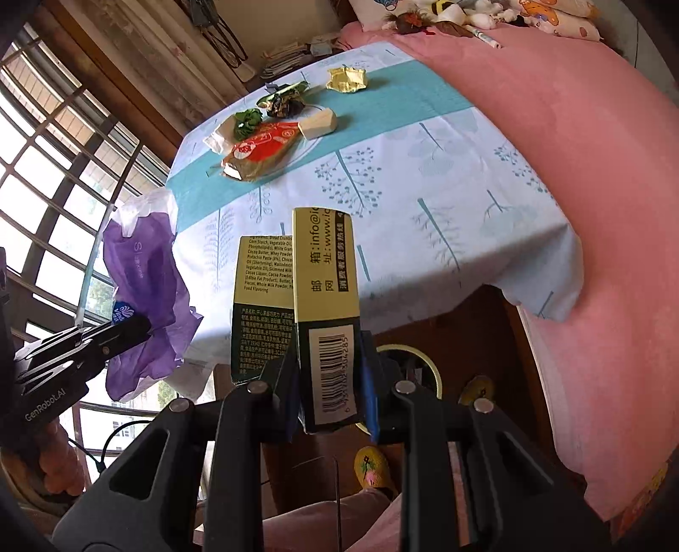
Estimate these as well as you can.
**Question:** what is distance of the spot at 219,175 to the camera
Use a full sentence.
**Answer:** The spot at 219,175 sits 44.4 centimetres from the camera.

**Question:** Which is nearest the camera out of the spot at 203,191 and the spot at 346,349? Use a full sentence.
**Answer:** Between the spot at 203,191 and the spot at 346,349, the lens is nearest to the spot at 346,349.

**Question:** Camera-wise, the spot at 298,374 or the spot at 284,479, which is closer? Use a full sentence.
**Answer:** Of the spot at 298,374 and the spot at 284,479, the shallower in depth is the spot at 298,374.

**Question:** Check whether the distance from the camera to the spot at 539,197 exceeds 10 centimetres.
**Answer:** Yes

**Question:** How far away from the viewer does the spot at 458,345 sit? Use a full sentence.
**Answer:** In this image, the depth of the spot at 458,345 is roughly 75.3 centimetres.

**Question:** What distance separates the spot at 298,374 from the spot at 219,175? Use a full sentence.
**Answer:** The spot at 219,175 lies at a distance from the spot at 298,374 of about 45.8 centimetres.

**Question:** Measure how far the spot at 284,479 and the spot at 346,349 are from each other. Use a full sentence.
**Answer:** A straight line from the spot at 284,479 to the spot at 346,349 would be 104.0 centimetres long.

